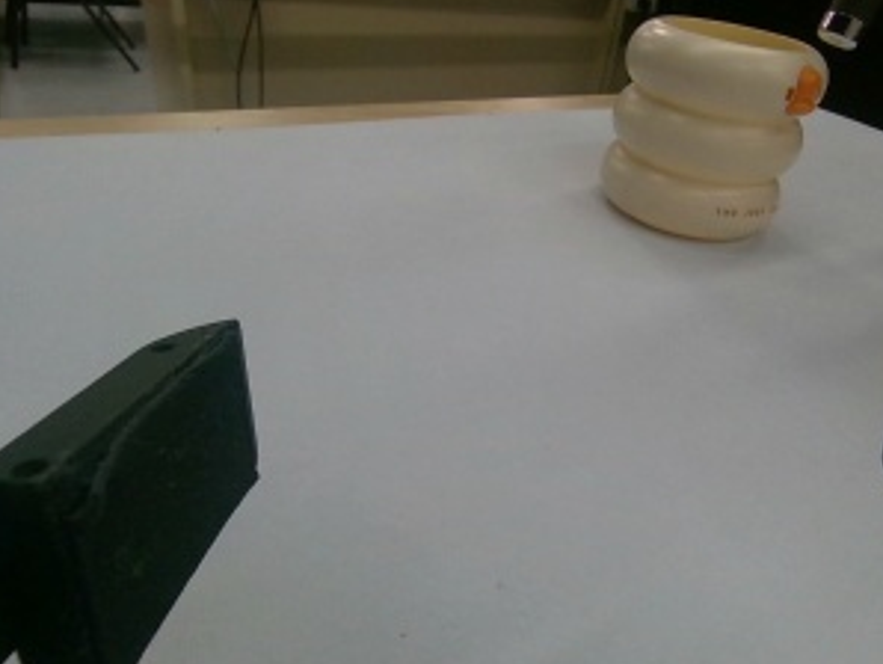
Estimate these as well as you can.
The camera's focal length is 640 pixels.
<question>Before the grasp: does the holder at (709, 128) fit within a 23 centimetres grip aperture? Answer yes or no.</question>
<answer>Yes.</answer>
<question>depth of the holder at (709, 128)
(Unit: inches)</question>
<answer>Along the camera's viewing axis, the holder at (709, 128) is 12.4 inches out.</answer>
